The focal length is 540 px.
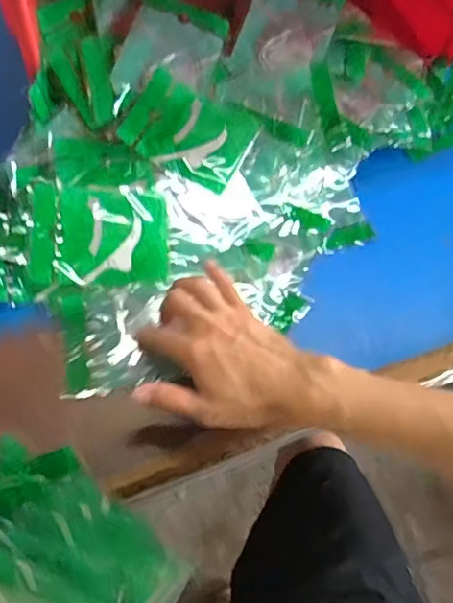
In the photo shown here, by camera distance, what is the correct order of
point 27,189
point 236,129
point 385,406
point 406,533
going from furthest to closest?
1. point 406,533
2. point 236,129
3. point 27,189
4. point 385,406

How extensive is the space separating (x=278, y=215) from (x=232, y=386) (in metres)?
0.241

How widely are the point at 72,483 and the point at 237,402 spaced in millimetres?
134

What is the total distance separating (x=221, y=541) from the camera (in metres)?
1.107

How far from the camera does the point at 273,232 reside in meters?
0.580

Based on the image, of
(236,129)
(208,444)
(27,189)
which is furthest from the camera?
(236,129)

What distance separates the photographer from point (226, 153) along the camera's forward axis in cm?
59.5

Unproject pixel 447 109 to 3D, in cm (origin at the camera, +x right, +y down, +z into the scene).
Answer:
(28.4, -24.6, 72.4)

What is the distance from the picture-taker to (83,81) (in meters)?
0.605

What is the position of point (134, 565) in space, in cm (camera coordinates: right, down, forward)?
(-6.2, 17.9, 35.9)

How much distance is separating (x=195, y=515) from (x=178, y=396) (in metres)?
0.777

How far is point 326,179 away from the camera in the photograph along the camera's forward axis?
618mm

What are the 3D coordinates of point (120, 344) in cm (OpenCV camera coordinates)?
(-9.6, 3.9, 49.1)

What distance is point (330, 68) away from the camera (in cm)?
65.4

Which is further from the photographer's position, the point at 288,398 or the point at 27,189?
the point at 27,189

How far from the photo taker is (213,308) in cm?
45.5

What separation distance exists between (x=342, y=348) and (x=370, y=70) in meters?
0.359

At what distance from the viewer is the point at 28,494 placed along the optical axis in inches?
13.95

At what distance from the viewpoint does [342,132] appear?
24.45 inches

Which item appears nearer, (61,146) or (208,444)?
(208,444)

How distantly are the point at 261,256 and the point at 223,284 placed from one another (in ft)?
0.290

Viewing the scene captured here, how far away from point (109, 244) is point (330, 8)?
15.86 inches
